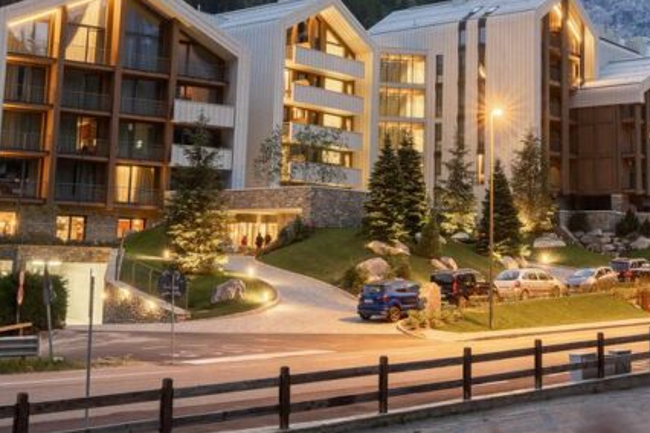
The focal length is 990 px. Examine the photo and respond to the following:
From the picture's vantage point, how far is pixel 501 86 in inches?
2886

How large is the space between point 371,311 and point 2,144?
29011mm

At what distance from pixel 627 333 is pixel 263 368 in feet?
52.1

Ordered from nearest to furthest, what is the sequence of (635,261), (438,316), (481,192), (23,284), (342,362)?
(342,362)
(23,284)
(438,316)
(635,261)
(481,192)

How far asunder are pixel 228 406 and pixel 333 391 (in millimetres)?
2995

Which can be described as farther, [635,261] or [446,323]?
[635,261]

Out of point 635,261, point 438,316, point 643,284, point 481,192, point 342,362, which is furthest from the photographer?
point 481,192

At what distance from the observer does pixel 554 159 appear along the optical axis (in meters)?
74.9

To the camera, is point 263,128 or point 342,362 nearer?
point 342,362

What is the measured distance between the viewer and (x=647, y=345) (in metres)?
29.8

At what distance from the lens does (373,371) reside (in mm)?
18148

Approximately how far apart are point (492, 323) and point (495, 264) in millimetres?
21924

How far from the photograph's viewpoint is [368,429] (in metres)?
17.4

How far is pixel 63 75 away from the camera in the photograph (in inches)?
2364

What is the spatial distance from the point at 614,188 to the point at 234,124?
28.9 metres

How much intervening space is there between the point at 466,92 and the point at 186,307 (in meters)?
38.6

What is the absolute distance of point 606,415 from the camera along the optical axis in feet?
2.74

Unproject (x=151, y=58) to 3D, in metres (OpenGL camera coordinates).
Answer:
(-10.65, 9.90, -63.29)

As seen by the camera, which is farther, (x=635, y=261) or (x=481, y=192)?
(x=481, y=192)

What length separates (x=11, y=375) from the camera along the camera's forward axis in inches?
1029

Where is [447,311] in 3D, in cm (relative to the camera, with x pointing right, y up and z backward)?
(477, -366, -3871)

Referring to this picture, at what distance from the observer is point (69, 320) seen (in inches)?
1624

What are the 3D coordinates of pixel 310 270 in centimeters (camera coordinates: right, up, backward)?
(-66, -278, -5354)
